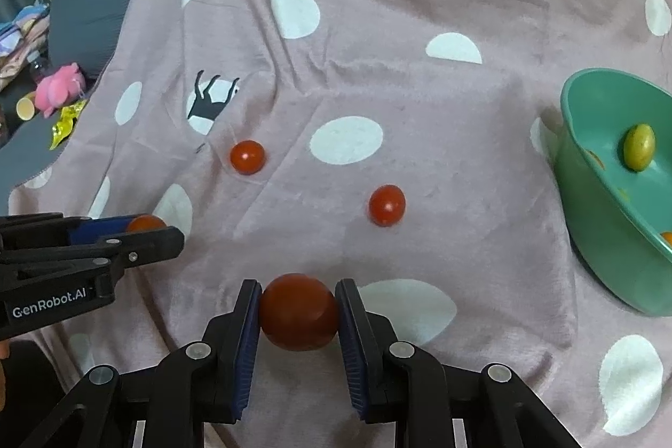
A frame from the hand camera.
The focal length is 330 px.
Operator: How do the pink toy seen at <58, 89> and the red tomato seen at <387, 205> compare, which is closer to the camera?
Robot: The red tomato is nearer.
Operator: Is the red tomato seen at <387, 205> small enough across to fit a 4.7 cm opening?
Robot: Yes.
